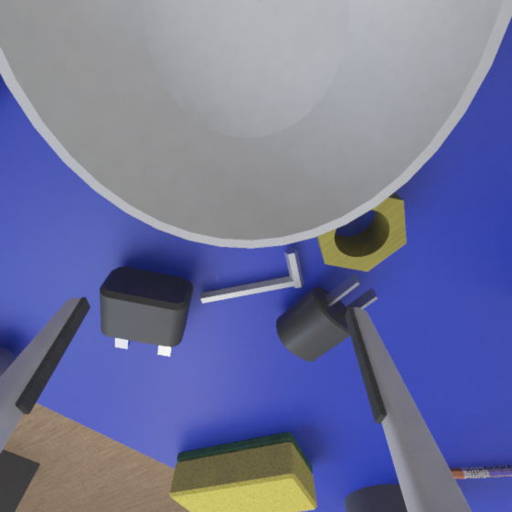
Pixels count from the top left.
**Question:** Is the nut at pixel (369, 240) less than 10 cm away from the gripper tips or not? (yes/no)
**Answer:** Yes

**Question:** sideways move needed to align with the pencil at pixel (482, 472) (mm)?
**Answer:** That's 202 mm right.

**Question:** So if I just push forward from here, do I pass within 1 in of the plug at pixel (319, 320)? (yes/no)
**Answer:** No

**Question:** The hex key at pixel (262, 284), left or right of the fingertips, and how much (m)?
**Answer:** Probably 0.016 m right.

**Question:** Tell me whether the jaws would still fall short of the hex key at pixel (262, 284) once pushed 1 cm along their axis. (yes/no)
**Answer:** Yes

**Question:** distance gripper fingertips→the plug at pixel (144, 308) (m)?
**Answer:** 0.042 m in a straight line.

